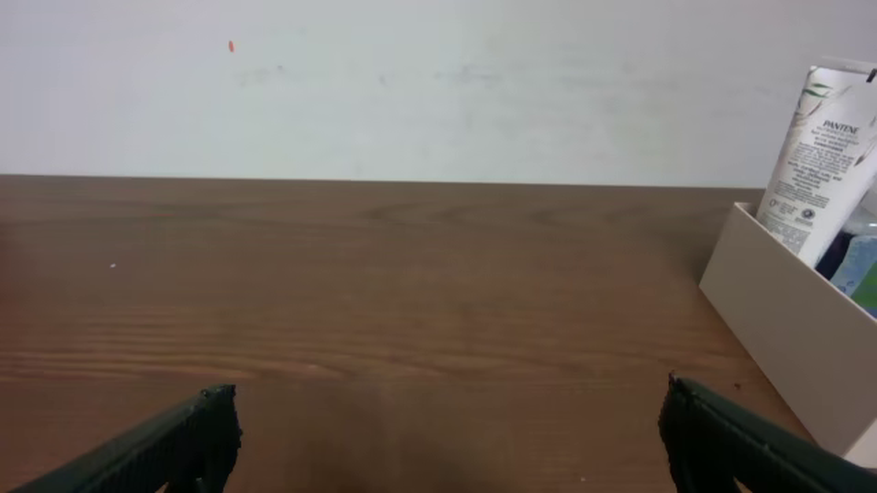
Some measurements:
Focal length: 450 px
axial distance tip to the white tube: 24 centimetres.
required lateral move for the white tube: Right.
